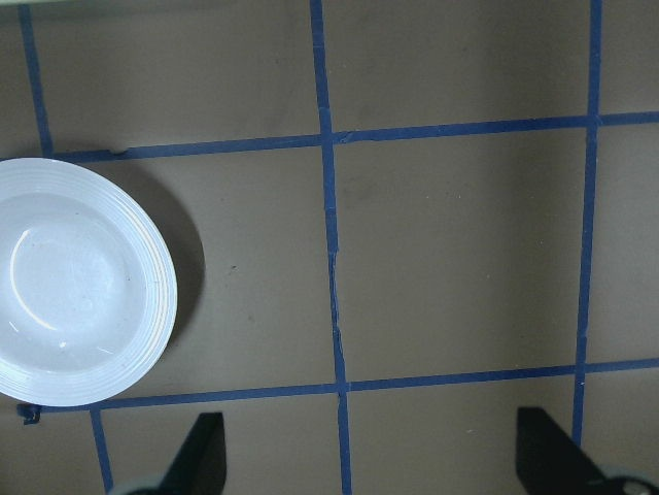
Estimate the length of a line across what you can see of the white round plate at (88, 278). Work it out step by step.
Real span ~ 21.0 cm
Endpoints: (88, 171), (88, 402)
Apparent span = 402 - 171 = 231 px
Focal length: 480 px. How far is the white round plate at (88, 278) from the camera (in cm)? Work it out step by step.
Depth = focal length * real span / apparent span = 480 * 21.0 / 231 = 43.6 cm
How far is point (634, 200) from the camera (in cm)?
43.8
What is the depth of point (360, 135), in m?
0.421
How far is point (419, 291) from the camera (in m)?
0.452
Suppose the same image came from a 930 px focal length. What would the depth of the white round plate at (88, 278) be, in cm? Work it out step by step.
Depth = focal length * real span / apparent span = 930 * 21.0 / 231 = 84.5 cm
